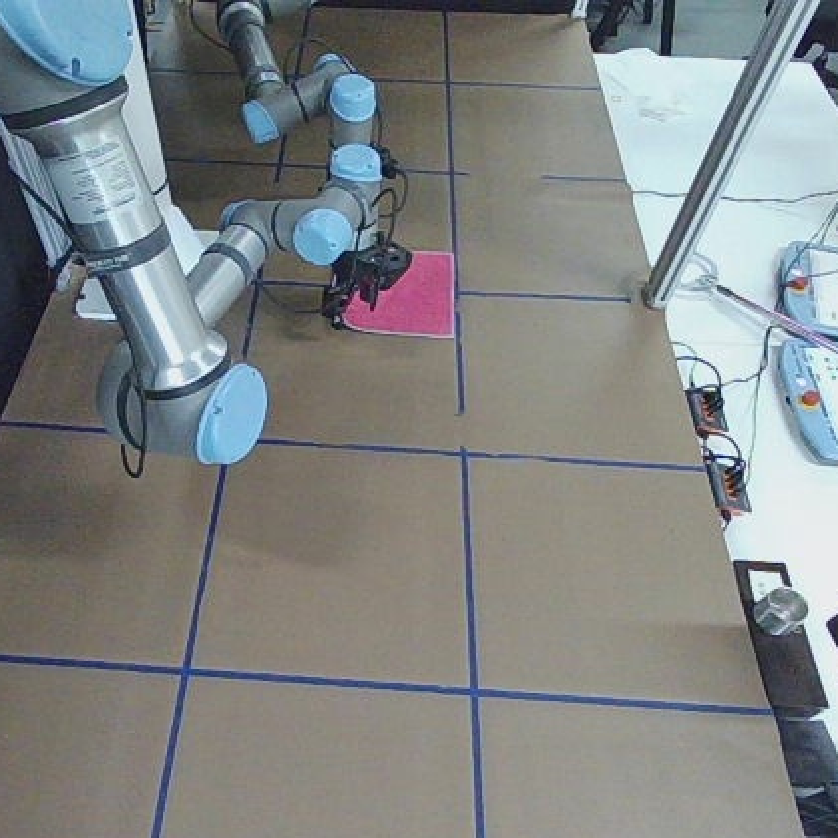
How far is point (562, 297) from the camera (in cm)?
145.5
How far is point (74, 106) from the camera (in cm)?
61.2
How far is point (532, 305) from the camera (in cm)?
144.7
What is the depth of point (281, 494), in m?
1.188
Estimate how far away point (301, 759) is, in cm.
95.4
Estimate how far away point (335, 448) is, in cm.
123.6
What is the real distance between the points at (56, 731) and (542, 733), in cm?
64.8
